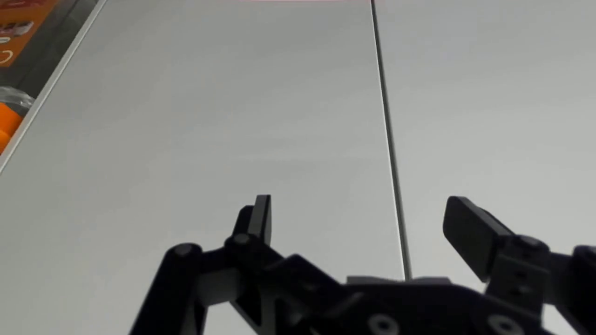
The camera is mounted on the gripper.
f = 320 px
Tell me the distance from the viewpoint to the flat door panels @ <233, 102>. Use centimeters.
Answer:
It's 52.1 centimeters away.
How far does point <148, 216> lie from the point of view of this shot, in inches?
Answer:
Around 16.8 inches.
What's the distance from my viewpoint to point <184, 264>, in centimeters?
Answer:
10.0 centimeters, roughly.
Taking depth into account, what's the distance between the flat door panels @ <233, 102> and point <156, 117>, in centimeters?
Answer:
Somewhere around 13.4 centimeters.
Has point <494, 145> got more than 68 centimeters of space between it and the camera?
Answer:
No.
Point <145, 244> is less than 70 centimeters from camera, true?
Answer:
Yes.
